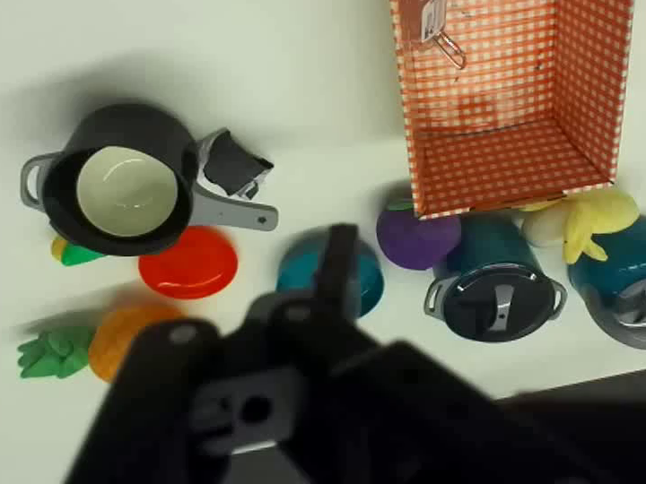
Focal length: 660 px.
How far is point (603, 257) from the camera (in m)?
0.675
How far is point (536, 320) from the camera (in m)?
0.680
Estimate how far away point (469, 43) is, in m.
0.587
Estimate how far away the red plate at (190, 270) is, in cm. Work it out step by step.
Actual span ~ 9.2 cm
Opposite edges: (154, 289), (230, 243)
Span in pixels = sqrt((230 - 154)**2 + (289 - 243)**2) = 89 px
Distance = focal length * actual span / span in pixels = 660 * 9.2 / 89 = 68.2 cm
